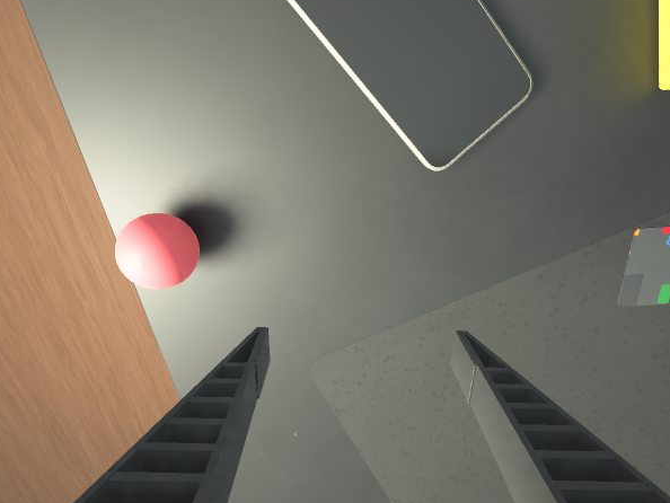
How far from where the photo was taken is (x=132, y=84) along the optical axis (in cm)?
19.4

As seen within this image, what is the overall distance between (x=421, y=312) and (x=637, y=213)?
5.61 inches

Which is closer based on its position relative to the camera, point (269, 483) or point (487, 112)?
point (487, 112)

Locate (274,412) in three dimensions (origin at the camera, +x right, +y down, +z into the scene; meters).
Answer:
(-0.046, 0.121, 0.272)

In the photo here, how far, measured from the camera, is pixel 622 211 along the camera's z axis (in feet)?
0.72

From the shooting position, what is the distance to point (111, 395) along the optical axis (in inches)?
49.17

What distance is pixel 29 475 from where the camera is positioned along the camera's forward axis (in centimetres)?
138.2

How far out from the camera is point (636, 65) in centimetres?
19.2

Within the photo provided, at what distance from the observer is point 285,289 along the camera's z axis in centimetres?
23.7

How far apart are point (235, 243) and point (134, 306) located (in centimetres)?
107.9

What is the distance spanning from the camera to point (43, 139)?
0.96 meters

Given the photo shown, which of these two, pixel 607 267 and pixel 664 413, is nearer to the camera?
pixel 607 267

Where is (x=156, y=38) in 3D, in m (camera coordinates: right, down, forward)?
(-0.092, -0.109, 0.187)

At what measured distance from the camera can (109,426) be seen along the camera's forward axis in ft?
4.26

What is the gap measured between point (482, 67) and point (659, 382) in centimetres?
26.0

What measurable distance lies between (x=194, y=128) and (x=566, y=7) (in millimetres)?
202

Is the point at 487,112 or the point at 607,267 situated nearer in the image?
the point at 487,112

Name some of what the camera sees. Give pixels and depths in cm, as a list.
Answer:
- ball (157, 250): 18.5 cm
- card (660, 267): 23.0 cm
- phone (420, 59): 18.3 cm
